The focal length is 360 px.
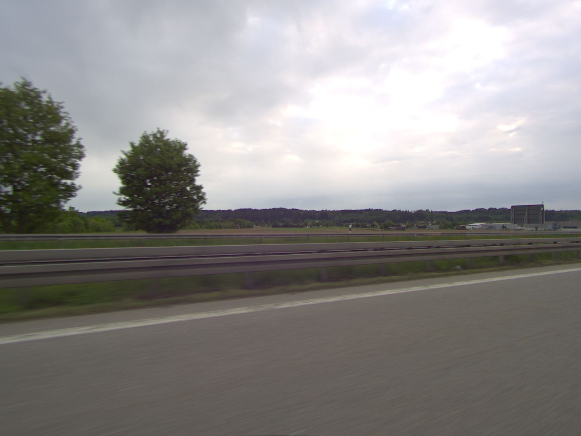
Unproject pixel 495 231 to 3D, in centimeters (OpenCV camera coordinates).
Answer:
(2294, 145, 4083)

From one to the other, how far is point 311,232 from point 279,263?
19.6 m

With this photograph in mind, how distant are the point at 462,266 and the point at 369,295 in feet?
21.2

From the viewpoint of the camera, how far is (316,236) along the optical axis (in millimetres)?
28606

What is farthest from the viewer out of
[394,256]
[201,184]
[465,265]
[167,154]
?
[201,184]

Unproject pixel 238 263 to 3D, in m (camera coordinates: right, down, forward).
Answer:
(-1.07, 0.89, 7.21)

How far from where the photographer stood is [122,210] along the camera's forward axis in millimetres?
26918

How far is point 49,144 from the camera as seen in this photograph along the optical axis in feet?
73.0

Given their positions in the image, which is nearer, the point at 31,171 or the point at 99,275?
the point at 99,275

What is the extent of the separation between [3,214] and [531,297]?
2800 cm

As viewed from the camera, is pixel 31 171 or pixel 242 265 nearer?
pixel 242 265

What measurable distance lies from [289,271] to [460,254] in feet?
19.1

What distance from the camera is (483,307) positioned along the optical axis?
20.6 ft

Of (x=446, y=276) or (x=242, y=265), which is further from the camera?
(x=446, y=276)

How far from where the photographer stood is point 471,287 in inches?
323

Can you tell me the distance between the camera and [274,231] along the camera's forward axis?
25424mm

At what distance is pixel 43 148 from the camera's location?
22.1m

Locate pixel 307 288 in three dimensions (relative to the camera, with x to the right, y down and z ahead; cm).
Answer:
(33, 141, 740)

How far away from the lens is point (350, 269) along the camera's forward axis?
31.2 feet

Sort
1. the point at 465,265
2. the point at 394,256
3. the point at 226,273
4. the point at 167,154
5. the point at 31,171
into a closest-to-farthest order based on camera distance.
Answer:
the point at 226,273 → the point at 394,256 → the point at 465,265 → the point at 31,171 → the point at 167,154

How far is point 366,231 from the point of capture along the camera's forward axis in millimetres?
30279

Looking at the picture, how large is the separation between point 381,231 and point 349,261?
2336 centimetres

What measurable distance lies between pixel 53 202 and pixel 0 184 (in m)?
3.12
